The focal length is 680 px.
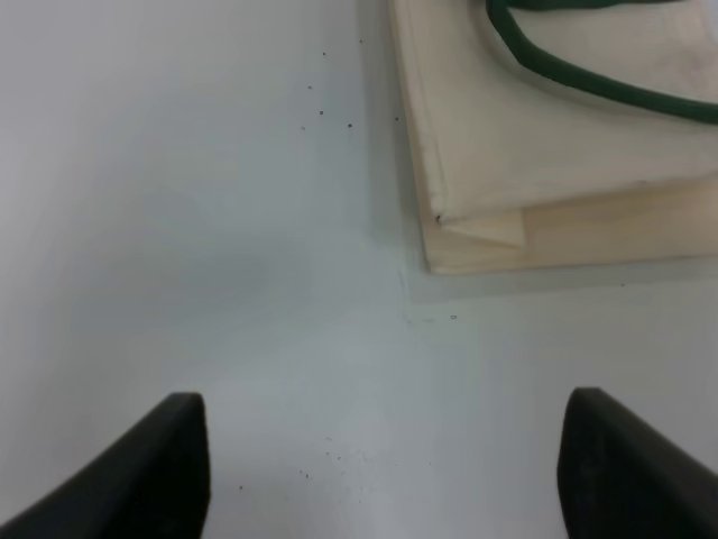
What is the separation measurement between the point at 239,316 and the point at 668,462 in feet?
1.071

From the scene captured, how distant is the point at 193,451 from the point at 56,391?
0.987 ft

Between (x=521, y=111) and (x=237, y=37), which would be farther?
(x=237, y=37)

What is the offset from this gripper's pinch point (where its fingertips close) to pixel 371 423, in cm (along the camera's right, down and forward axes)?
(0.0, 5.1, 24.3)

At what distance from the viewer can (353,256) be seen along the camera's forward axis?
0.420 meters

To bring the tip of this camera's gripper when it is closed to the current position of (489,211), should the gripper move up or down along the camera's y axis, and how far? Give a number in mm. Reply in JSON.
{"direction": "up", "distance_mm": 65}

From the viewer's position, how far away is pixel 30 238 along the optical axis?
1.403 ft

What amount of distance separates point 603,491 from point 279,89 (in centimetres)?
44.0

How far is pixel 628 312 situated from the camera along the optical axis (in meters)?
0.401

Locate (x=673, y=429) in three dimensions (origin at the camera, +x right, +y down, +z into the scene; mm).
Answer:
(164, 83, 366)

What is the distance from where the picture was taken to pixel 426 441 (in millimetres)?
363

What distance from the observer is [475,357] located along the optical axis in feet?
1.268

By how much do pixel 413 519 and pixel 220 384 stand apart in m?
0.126

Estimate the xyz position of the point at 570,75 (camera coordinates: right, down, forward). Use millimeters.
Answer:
(123, -119, 412)

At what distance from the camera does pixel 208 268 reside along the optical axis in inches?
16.39

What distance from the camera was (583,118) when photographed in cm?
40.4

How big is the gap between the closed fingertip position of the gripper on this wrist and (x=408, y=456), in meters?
0.245

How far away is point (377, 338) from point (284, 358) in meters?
0.054

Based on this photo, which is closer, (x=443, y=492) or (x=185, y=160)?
(x=443, y=492)

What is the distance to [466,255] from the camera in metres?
0.414

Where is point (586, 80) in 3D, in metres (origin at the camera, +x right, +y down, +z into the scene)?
(0.132, -0.115, 0.410)

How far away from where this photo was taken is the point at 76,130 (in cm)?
47.4

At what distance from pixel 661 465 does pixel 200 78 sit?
470 millimetres

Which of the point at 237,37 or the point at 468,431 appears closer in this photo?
the point at 468,431

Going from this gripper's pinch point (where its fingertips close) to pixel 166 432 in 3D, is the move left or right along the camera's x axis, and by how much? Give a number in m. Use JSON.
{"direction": "left", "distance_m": 0.033}
